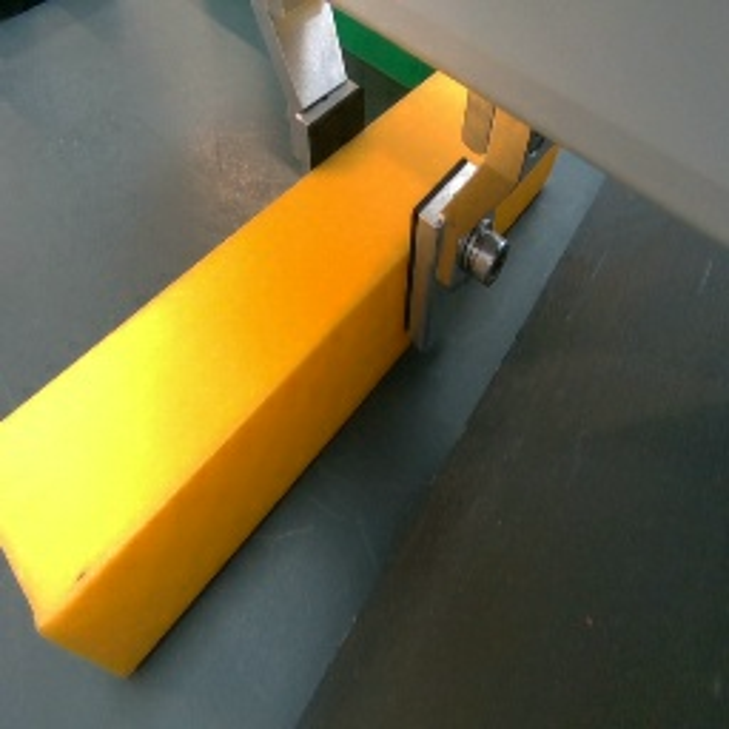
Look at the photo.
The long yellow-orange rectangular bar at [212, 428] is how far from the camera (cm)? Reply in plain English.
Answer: I'd estimate 9 cm.
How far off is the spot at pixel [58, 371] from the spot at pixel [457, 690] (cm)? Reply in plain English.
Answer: ~14 cm
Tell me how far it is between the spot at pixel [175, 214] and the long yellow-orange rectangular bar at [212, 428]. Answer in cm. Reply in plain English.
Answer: Somewhere around 11 cm.
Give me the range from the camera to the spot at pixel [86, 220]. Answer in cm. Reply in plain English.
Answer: Somewhere near 17 cm.
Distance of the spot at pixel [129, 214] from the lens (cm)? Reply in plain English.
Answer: 17 cm.
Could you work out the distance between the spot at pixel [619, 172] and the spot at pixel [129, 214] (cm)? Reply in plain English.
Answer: ~17 cm
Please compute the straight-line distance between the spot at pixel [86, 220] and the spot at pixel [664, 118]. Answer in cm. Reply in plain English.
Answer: About 18 cm, straight-line.
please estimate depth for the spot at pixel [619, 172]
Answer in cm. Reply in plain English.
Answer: Estimated at 6 cm.
